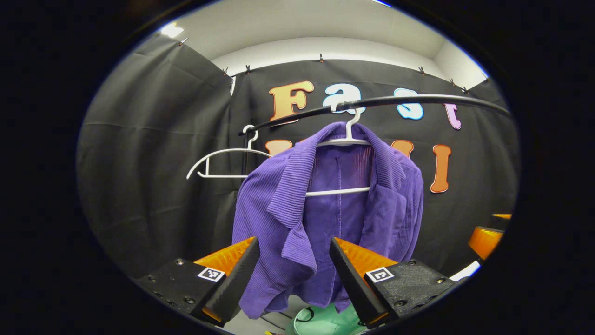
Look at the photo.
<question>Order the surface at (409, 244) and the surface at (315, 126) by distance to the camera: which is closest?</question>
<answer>The surface at (409, 244).</answer>
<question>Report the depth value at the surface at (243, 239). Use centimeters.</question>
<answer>21.5 cm.</answer>
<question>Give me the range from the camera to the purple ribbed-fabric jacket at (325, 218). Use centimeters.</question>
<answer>26.0 cm.</answer>
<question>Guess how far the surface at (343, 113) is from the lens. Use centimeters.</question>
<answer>67.4 cm.</answer>
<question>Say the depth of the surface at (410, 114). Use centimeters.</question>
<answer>56.1 cm.</answer>
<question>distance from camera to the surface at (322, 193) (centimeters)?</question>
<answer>24.1 cm.</answer>
